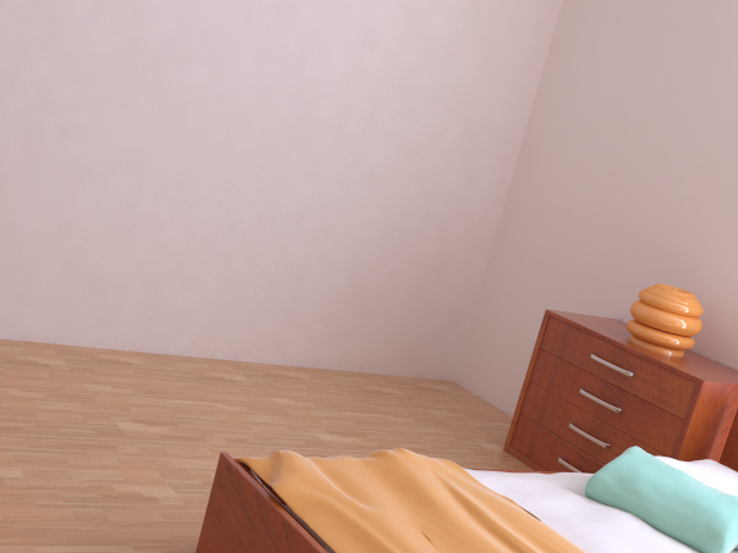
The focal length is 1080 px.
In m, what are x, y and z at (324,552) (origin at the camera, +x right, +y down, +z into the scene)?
(-0.10, 0.61, 2.38)

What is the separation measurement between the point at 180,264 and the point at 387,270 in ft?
3.48

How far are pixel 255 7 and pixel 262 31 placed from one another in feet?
0.32

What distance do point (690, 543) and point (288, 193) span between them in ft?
7.67

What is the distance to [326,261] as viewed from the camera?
4918mm

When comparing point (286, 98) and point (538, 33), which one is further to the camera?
point (538, 33)

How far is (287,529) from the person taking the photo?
98.1 inches

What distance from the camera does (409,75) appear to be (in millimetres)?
4876

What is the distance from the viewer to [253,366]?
4.79 m

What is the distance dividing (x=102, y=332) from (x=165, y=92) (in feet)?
3.36

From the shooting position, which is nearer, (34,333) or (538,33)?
(34,333)

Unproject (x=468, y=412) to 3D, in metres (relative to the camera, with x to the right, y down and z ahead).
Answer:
(0.45, 0.62, 5.02)

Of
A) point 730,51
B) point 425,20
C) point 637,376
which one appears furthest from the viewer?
point 425,20

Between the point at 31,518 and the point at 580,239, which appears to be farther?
the point at 580,239

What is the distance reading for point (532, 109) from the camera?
5298mm

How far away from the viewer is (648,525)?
3092mm

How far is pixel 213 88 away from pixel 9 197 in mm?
935

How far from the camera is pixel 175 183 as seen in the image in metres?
4.41

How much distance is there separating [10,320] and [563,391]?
2205 millimetres

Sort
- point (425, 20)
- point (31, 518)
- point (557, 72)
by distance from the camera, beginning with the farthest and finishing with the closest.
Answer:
1. point (557, 72)
2. point (425, 20)
3. point (31, 518)

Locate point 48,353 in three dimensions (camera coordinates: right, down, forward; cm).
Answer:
(-126, 30, 418)

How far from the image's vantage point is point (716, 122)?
4.43 m

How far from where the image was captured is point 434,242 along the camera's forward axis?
5.21m
